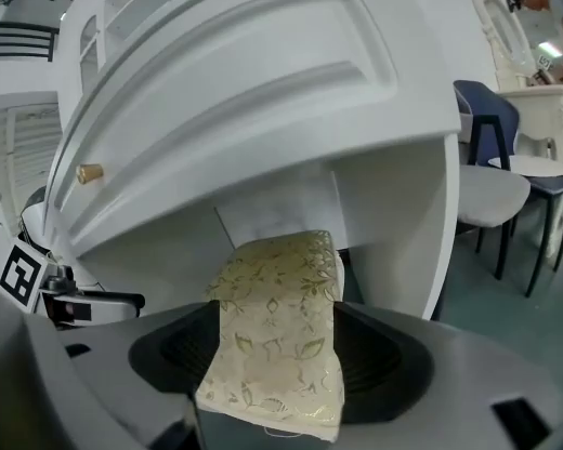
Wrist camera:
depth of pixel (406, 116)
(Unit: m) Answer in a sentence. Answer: Pixel (406, 116) sits about 0.076 m away.
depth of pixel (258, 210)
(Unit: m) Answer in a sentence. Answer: Pixel (258, 210) sits about 0.761 m away.
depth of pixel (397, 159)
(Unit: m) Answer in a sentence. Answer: Pixel (397, 159) sits about 0.167 m away.
